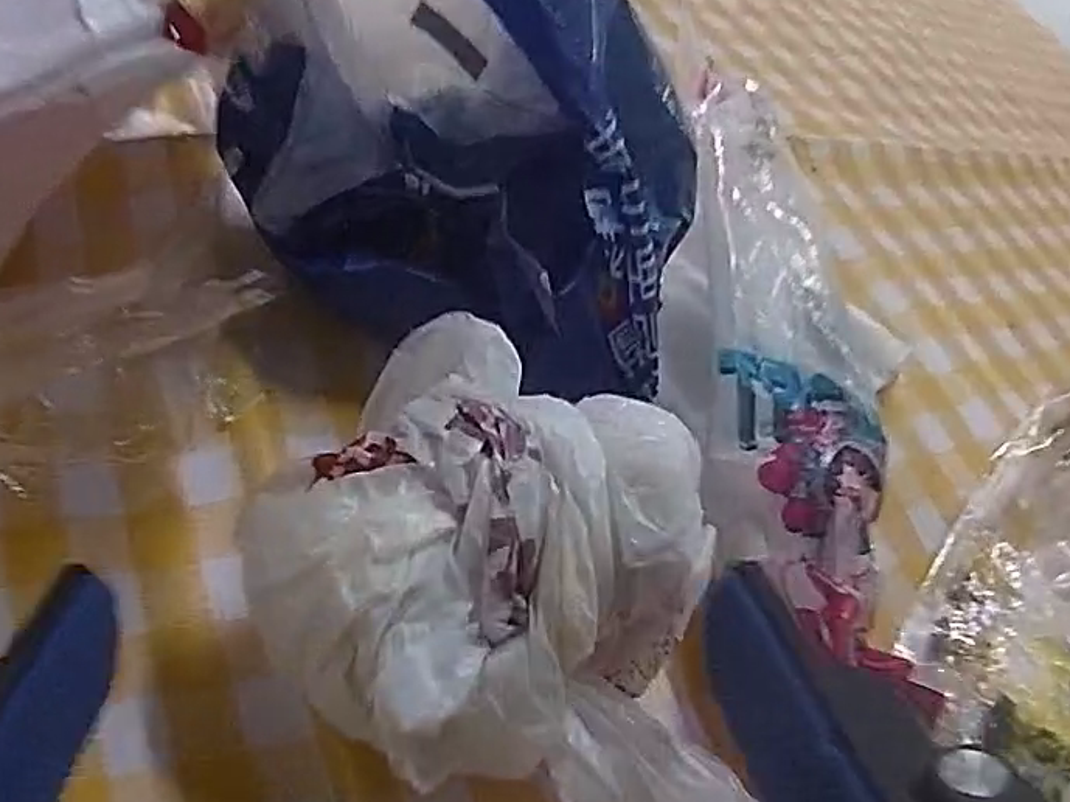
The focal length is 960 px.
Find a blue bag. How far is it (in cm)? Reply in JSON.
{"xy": [444, 128], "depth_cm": 17.3}
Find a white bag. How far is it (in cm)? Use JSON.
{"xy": [479, 585], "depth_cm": 10.9}
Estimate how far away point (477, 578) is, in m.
0.109
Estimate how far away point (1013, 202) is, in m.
0.309
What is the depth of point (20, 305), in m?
0.173
